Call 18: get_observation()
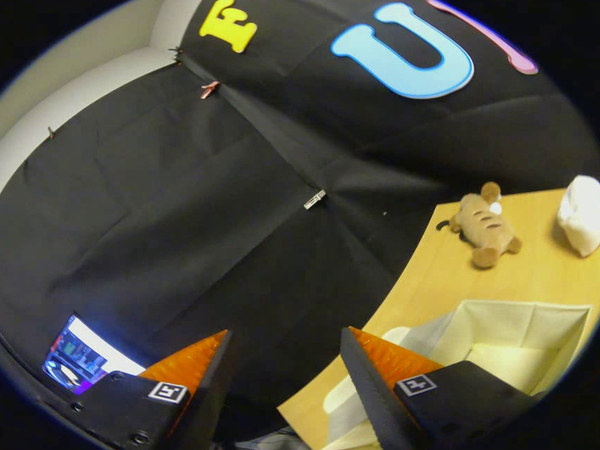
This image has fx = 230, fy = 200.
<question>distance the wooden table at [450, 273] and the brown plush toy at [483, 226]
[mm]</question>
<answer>147 mm</answer>
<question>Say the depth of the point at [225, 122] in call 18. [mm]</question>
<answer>879 mm</answer>
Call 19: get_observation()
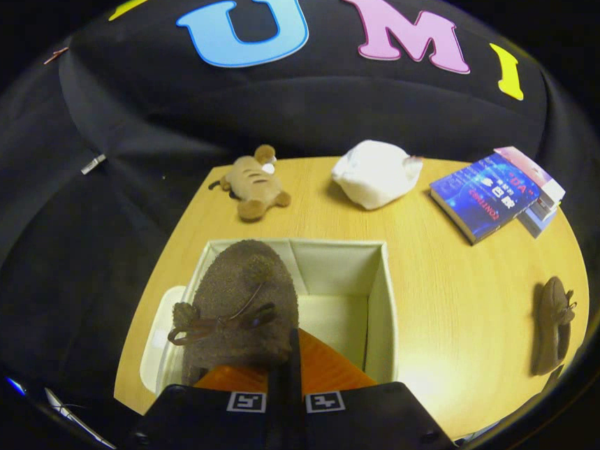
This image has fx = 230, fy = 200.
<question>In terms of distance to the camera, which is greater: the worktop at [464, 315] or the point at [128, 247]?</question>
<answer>the point at [128, 247]</answer>
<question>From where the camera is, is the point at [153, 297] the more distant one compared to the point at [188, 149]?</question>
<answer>no</answer>
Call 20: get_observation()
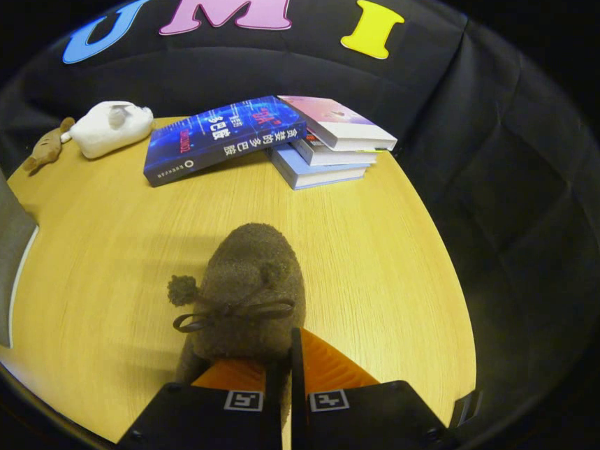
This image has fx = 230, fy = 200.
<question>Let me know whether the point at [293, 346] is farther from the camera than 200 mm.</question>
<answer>no</answer>
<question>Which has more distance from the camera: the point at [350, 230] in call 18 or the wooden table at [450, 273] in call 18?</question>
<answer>the point at [350, 230] in call 18</answer>
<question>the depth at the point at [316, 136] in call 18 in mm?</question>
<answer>870 mm</answer>
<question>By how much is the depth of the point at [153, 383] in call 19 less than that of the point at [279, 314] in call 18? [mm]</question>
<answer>586 mm</answer>
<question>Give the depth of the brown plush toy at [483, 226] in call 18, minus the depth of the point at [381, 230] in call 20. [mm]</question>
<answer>52 mm</answer>
